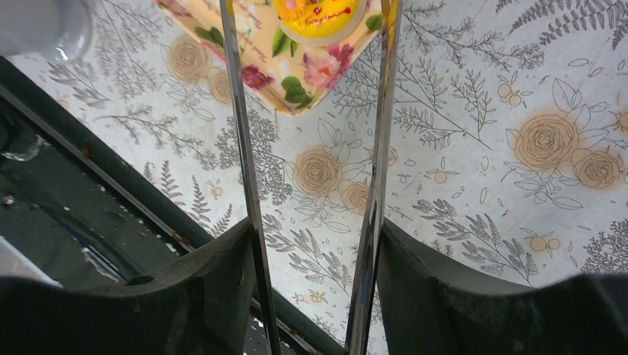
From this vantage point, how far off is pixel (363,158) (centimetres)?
Approximately 25.8 centimetres.
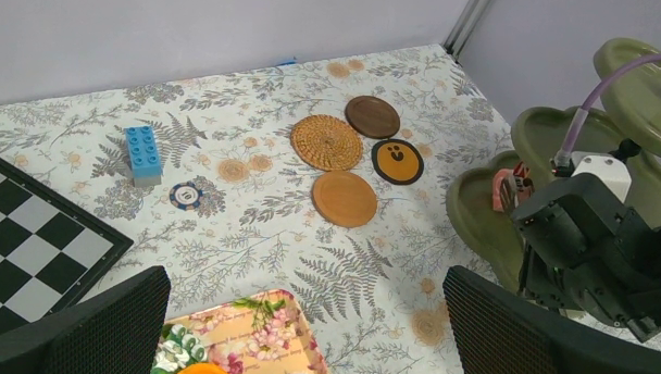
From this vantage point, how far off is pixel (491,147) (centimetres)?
Approximately 78.7 centimetres.
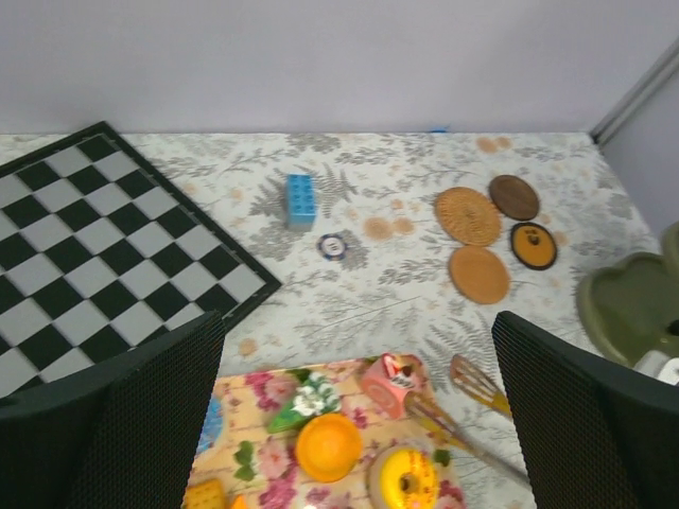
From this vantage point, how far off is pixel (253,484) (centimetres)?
Approximately 42.7 centimetres.
